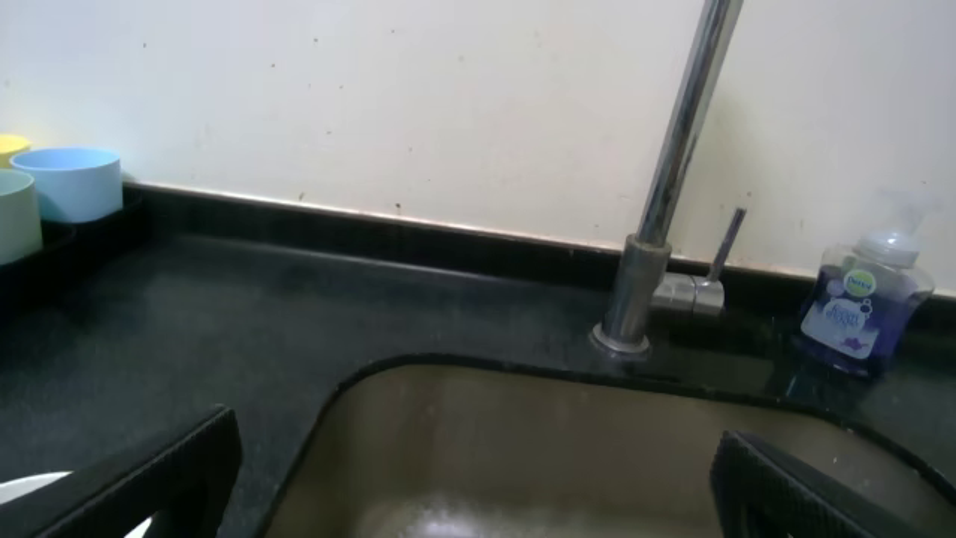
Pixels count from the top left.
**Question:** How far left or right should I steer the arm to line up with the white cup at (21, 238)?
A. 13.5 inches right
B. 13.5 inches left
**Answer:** B. 13.5 inches left

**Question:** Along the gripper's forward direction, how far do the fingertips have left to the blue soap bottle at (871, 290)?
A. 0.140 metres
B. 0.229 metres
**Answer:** B. 0.229 metres

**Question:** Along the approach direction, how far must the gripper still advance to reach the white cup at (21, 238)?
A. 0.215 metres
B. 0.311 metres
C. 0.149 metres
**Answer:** A. 0.215 metres

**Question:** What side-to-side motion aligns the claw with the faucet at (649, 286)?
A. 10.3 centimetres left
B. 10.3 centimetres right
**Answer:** B. 10.3 centimetres right

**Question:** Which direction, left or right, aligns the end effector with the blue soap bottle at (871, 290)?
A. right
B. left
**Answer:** A. right

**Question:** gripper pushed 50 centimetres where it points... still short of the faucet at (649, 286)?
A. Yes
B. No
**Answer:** B. No

